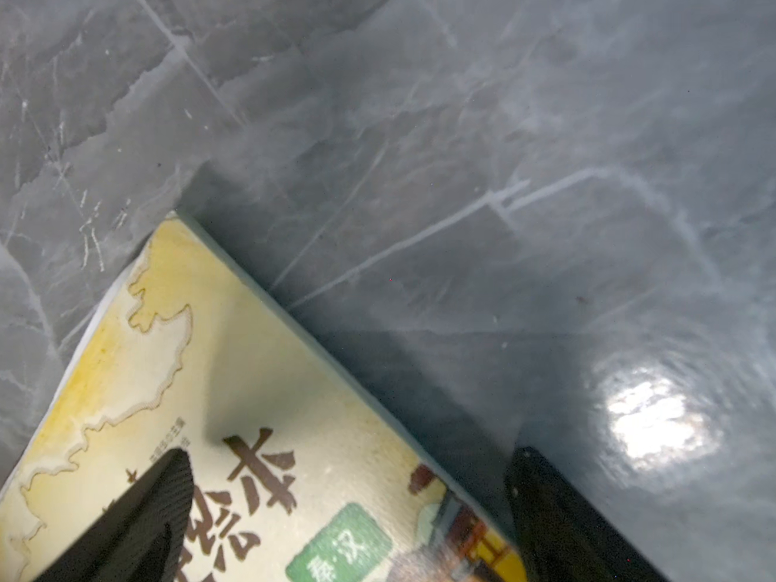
**Question:** Next target the yellow picture book: what gripper-frame move gets the fingertips there?
**Answer:** Left 0.6 cm, then down 1.6 cm, then back 0.1 cm

